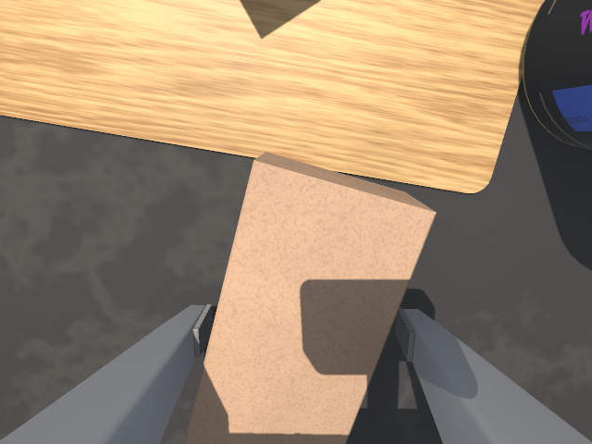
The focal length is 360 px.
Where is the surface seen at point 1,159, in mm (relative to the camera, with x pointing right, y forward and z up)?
(-129, 159, 27)

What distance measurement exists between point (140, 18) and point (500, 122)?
15.3cm

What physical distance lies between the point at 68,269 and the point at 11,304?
36 millimetres

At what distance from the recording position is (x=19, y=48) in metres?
0.146

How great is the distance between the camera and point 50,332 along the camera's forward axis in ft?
0.595

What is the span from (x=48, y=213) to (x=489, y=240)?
20.3 centimetres

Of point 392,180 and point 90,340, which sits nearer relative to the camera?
point 392,180

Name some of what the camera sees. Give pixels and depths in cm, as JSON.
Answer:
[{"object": "box", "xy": [304, 304], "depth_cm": 12.8}]

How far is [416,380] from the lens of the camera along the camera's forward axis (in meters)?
0.184

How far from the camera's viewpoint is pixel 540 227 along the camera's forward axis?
0.529 ft

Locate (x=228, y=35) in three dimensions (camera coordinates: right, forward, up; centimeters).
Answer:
(-2.7, 14.2, 7.4)

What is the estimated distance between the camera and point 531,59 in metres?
0.133

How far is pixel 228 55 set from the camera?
0.144 meters

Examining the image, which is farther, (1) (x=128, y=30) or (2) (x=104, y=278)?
(2) (x=104, y=278)

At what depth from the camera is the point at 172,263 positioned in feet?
0.558

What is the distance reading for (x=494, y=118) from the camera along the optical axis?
0.485 feet

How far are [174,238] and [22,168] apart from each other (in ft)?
0.234
